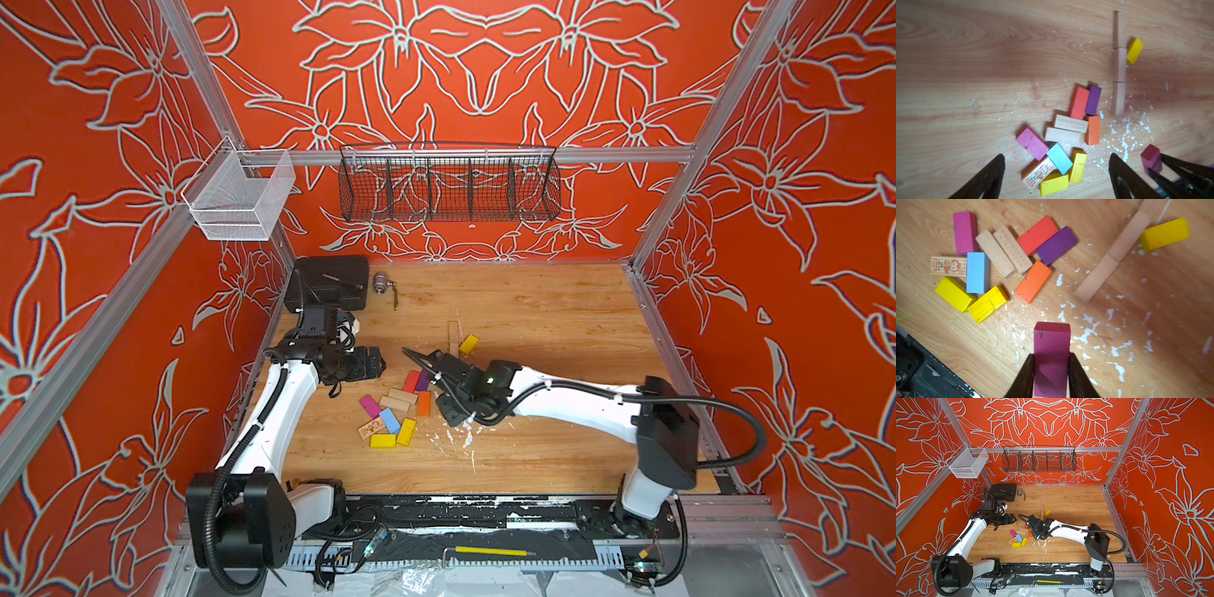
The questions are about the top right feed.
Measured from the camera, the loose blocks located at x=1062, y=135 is 8.8 inches away.
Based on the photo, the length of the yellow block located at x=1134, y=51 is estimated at 2.6 inches.
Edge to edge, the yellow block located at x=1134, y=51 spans 1.4 inches.
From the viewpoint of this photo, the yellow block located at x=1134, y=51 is 11.0 inches away.
